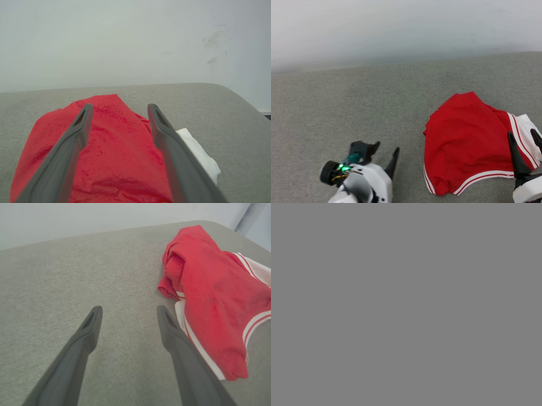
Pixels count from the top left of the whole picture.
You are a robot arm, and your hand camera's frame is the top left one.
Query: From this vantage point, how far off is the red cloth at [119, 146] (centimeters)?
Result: That's 22.1 cm.
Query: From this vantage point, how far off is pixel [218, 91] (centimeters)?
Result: That's 48.0 cm.
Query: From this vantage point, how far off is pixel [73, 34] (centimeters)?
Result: That's 56.4 cm.
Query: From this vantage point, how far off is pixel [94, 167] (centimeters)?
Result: That's 19.9 cm.
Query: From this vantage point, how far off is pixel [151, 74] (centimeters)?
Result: That's 68.6 cm.
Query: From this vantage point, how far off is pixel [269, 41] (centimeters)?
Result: That's 63.0 cm.
